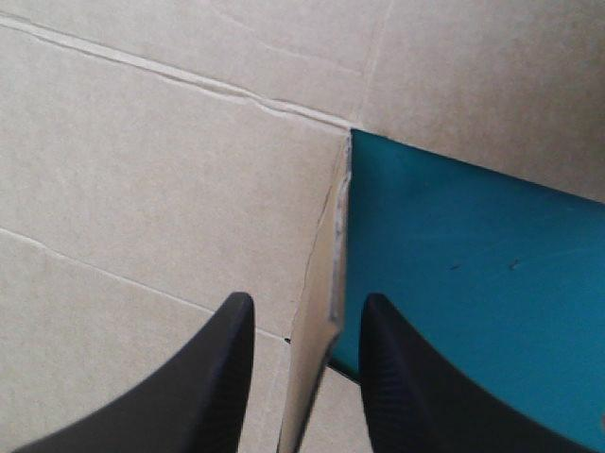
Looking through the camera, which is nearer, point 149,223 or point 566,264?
point 566,264

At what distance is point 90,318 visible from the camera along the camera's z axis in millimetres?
239

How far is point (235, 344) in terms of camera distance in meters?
0.096

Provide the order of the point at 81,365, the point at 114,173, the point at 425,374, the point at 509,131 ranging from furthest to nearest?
the point at 81,365 > the point at 114,173 > the point at 509,131 > the point at 425,374

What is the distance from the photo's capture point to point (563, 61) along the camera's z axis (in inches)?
4.90

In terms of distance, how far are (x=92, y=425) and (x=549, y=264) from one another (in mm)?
142

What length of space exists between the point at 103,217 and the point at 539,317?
0.176 metres

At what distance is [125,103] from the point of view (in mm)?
172

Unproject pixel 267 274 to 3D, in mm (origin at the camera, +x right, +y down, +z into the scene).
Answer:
(-14, 28, 190)

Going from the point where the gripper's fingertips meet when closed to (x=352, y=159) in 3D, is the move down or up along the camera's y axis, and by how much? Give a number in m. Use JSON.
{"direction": "up", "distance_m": 0.047}

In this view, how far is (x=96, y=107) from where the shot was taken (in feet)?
0.578

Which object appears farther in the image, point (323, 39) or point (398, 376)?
point (323, 39)

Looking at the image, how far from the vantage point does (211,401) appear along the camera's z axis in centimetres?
7.3

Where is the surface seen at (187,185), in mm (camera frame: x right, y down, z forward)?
(-44, -7, 181)

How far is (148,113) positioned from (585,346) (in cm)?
17.5

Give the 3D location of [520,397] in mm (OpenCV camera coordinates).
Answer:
(84, 75, 181)

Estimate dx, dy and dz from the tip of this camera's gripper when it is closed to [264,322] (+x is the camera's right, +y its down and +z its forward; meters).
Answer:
(-0.018, 0.019, 0.081)

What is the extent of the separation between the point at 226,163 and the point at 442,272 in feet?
0.286

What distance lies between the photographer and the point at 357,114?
0.484 ft

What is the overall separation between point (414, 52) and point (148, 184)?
0.113 metres

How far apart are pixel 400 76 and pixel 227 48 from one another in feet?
0.182

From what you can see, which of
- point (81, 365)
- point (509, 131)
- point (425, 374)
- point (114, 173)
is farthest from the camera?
point (81, 365)

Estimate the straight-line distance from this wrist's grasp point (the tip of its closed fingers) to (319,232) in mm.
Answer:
51

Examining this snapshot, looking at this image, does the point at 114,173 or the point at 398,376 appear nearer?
the point at 398,376

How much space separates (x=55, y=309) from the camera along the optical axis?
0.243 metres

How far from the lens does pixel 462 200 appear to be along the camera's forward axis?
15.2 cm

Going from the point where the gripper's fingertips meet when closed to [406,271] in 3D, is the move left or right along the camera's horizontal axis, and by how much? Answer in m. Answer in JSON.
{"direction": "right", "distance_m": 0.037}
